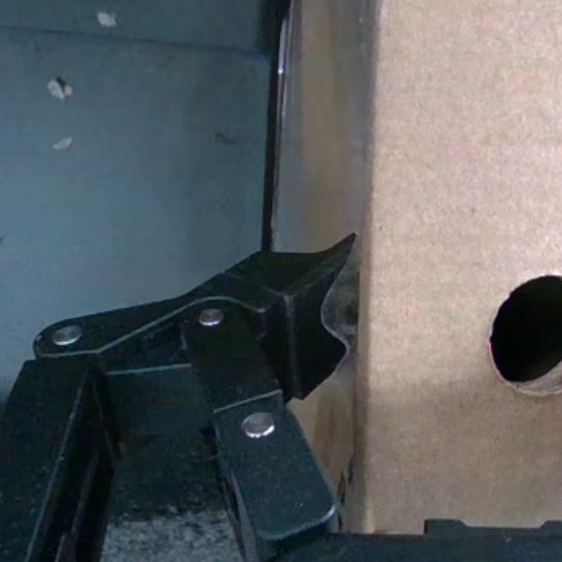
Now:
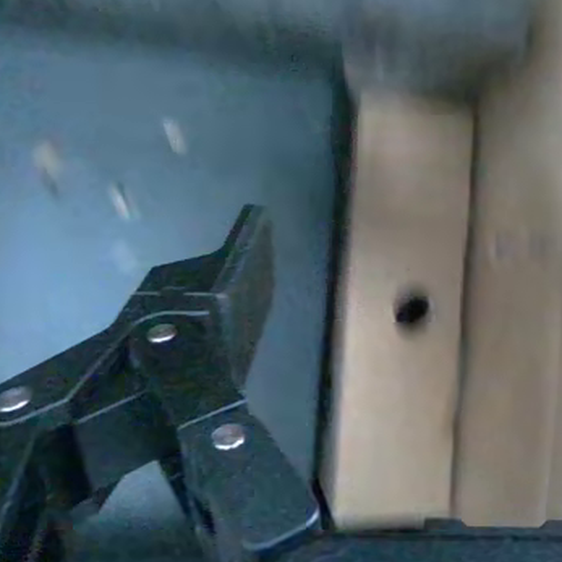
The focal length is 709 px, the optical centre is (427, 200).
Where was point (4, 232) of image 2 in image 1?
out of view
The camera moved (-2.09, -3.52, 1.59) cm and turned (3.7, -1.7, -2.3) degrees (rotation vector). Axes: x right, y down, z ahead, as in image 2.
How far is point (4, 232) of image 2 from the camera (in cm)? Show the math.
In image 1: out of view, so can't triangulate
Depth by eye ≈ 29.3 cm
